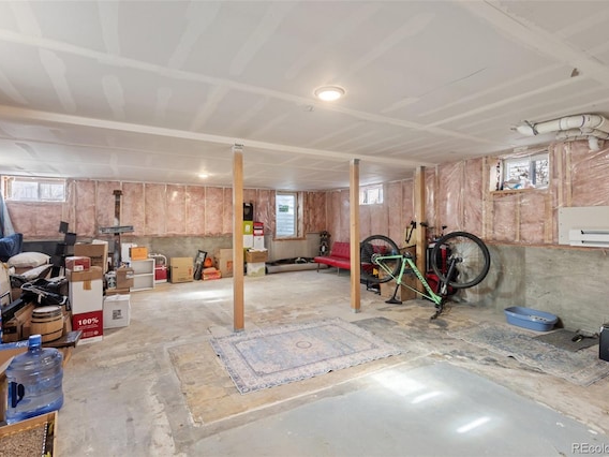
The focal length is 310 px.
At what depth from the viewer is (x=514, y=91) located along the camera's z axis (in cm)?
241

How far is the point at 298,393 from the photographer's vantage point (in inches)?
97.0

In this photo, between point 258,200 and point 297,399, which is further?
point 258,200

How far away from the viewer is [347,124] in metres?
3.20

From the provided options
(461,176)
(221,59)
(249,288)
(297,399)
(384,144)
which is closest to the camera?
(221,59)

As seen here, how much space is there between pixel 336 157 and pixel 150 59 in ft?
9.72

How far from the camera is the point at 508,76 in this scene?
216cm

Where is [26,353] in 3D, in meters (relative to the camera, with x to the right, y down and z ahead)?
(-2.12, 0.95, 2.33)

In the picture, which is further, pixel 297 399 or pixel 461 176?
pixel 461 176

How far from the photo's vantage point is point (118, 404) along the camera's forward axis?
2286 millimetres

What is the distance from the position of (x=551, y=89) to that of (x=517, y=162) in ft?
8.23

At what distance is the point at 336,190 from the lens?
30.2ft

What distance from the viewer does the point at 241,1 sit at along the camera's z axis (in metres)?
1.39

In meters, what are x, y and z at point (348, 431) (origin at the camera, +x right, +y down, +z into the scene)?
(0.28, 1.30, 2.01)

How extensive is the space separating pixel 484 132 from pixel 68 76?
12.7 ft

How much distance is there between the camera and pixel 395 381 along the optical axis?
264 cm

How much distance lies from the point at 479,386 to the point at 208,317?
3.37m

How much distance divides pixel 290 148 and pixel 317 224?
5618mm

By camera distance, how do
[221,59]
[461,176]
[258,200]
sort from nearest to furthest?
[221,59]
[461,176]
[258,200]

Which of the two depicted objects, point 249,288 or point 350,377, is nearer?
point 350,377

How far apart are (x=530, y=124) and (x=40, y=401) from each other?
15.9 ft

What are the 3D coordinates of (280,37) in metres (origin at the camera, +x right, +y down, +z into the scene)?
(-0.13, -1.02, 1.66)

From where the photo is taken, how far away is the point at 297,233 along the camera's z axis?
30.5 feet
